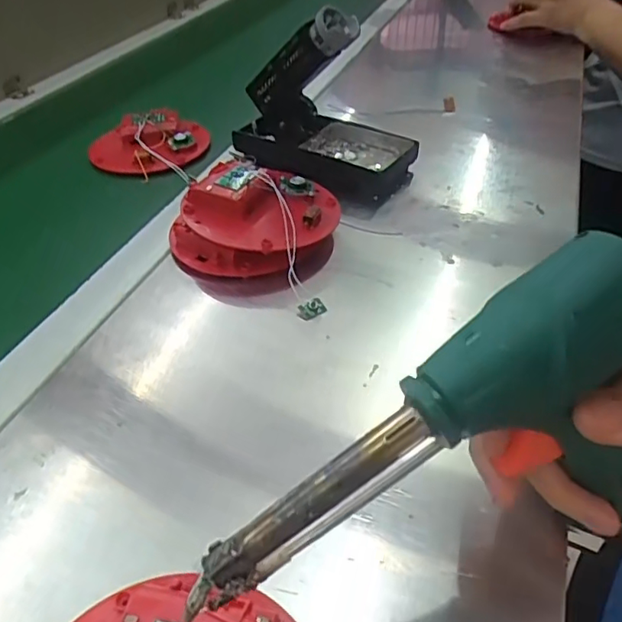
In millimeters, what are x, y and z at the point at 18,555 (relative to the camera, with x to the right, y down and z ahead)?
(-135, 113, 262)

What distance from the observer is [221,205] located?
431 millimetres

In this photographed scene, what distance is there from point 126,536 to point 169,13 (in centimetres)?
111.5

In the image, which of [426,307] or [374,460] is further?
[426,307]

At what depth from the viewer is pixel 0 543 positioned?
0.268 m

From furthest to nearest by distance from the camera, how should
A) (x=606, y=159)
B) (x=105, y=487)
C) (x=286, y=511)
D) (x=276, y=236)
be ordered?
(x=606, y=159), (x=276, y=236), (x=105, y=487), (x=286, y=511)

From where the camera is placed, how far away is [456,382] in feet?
0.580

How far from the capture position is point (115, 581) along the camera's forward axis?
25.3cm

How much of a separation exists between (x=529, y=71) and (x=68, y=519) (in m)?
0.949

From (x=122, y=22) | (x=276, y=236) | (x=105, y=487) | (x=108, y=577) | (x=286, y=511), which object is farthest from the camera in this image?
(x=122, y=22)

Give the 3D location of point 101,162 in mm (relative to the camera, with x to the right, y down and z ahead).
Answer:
(-220, -156, 594)

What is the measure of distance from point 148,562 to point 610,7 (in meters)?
0.970

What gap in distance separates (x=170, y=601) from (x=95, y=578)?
50 mm

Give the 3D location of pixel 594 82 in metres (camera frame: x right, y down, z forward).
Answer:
(0.449, -0.361, 0.897)

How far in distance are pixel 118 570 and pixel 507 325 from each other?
0.203 metres

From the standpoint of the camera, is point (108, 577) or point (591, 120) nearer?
point (108, 577)

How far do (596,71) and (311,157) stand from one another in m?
0.631

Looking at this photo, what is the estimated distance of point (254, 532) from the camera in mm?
179

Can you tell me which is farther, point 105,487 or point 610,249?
point 105,487

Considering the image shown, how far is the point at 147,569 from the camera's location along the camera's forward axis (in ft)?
0.845

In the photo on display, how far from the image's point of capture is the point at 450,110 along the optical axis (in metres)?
0.656

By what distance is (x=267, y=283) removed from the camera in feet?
1.375

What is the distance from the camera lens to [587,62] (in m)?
0.901
